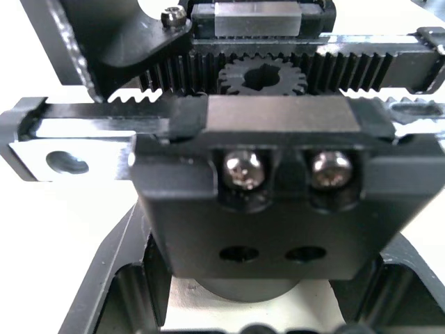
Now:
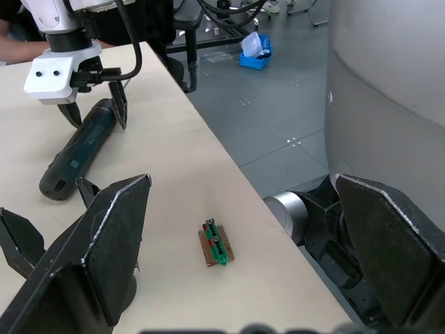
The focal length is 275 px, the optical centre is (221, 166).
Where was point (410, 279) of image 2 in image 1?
on the gripper
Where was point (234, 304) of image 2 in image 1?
out of view
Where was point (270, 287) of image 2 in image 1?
out of view
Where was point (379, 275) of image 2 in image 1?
on the gripper
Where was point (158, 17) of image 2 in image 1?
out of view
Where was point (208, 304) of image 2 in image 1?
out of view
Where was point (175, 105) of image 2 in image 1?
out of view
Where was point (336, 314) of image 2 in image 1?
out of view
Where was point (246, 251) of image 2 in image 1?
out of view
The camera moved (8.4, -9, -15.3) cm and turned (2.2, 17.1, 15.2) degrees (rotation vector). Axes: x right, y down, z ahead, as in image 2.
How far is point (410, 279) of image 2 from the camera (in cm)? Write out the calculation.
Same point in image 1: it moves with the camera, so can't triangulate
Depth ≈ 6.4 cm
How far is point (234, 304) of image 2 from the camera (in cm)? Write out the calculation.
Same point in image 1: out of view, so can't triangulate
Depth ≈ 24.0 cm
